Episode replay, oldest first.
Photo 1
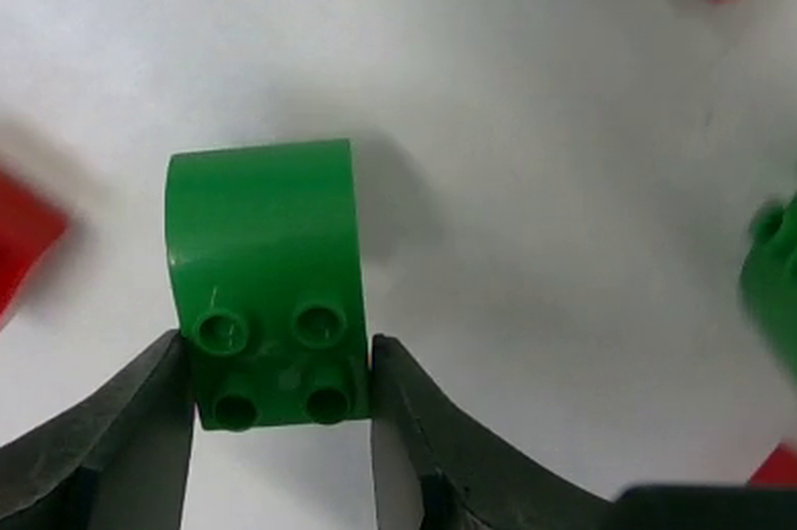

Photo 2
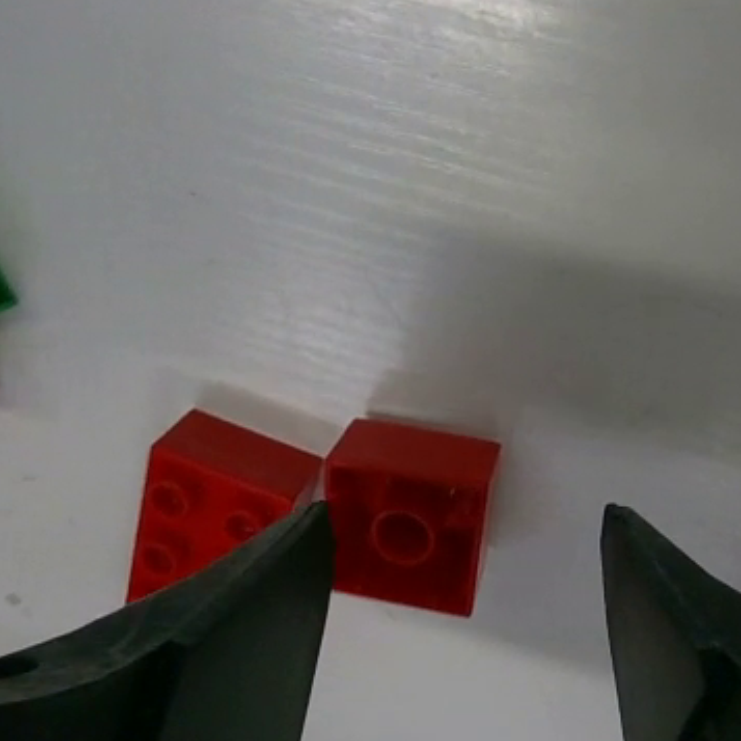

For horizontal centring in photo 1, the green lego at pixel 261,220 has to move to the right.
